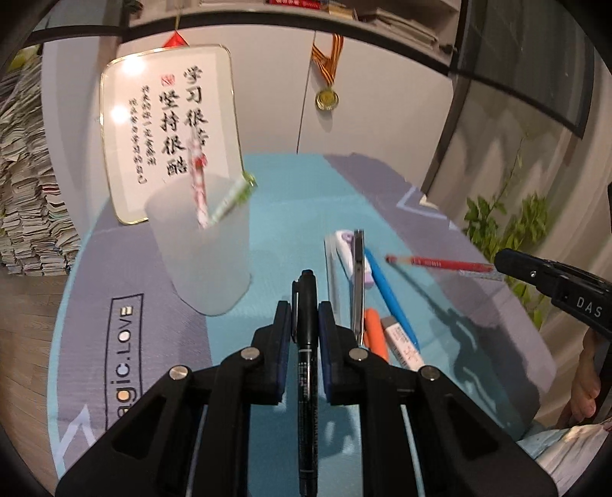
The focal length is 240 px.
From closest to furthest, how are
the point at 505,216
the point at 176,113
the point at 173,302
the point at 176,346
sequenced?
the point at 176,346
the point at 173,302
the point at 176,113
the point at 505,216

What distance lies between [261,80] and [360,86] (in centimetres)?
27.5

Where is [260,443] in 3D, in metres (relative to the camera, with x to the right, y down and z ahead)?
(-0.031, 0.128, 0.113)

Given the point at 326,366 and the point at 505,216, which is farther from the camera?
the point at 505,216

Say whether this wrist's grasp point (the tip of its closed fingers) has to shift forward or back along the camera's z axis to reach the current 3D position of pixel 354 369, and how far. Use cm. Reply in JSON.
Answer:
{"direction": "back", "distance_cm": 5.8}

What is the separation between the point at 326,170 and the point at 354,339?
37.7 cm

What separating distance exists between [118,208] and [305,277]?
0.264m

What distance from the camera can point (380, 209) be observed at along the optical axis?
344 mm

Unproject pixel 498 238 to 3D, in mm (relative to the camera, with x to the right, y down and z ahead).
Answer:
(549, -31, 507)

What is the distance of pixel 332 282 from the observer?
228 millimetres

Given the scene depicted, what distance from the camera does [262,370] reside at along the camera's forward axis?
0.073 m

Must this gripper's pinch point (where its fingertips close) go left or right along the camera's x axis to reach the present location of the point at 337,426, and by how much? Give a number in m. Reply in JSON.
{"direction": "right", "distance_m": 0.021}

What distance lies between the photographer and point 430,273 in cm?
25.9

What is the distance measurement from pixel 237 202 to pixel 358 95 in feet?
1.990

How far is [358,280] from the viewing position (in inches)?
8.48

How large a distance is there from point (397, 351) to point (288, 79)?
2.007 feet

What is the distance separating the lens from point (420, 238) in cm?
30.7

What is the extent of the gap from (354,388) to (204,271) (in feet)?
0.386

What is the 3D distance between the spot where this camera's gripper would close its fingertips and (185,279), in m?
0.088

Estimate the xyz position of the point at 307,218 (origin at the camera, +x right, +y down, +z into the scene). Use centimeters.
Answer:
(0.0, -4.0, 30.0)

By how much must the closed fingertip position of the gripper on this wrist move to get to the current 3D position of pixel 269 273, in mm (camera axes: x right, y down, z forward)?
(-36, -12, 96)

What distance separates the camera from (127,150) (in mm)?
210

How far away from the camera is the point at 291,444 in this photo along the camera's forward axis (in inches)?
4.57

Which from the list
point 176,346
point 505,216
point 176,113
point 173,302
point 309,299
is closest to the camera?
point 309,299

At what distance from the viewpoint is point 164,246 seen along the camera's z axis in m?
0.130

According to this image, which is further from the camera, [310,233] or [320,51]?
[320,51]
